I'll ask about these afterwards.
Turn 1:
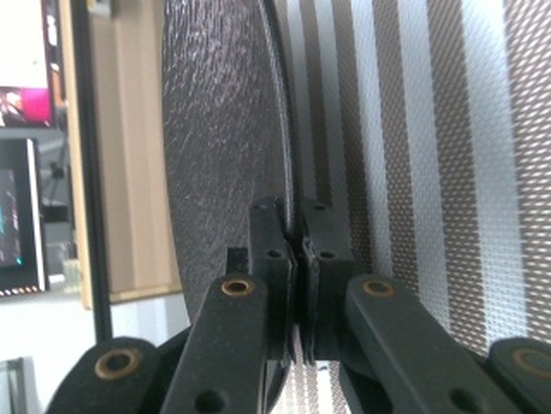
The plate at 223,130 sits 7.0 in from the camera.
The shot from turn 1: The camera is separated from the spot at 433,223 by 4.9 in.
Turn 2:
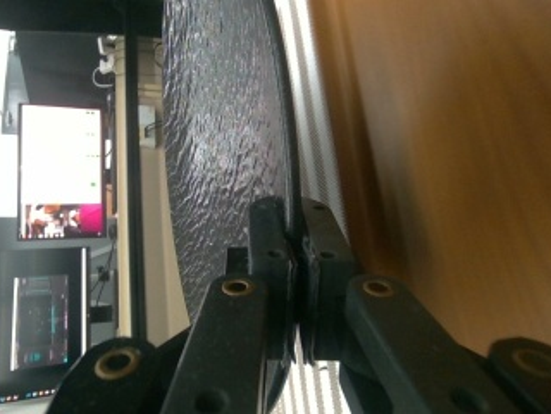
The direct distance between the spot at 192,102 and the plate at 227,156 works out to 2.1 in.
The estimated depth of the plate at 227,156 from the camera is 6.9 in.
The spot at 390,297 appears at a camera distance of 2.8 in.
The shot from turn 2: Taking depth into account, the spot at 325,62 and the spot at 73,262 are 66.4 in apart.
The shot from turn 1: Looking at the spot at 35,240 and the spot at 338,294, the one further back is the spot at 35,240.
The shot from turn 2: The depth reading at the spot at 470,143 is 5.7 in.
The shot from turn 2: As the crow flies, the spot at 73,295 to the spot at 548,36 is 70.3 in.
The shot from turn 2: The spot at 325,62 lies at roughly 8.8 in from the camera.
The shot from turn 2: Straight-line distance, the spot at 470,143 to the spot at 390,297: 3.9 in.
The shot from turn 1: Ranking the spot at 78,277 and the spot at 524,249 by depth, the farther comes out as the spot at 78,277.
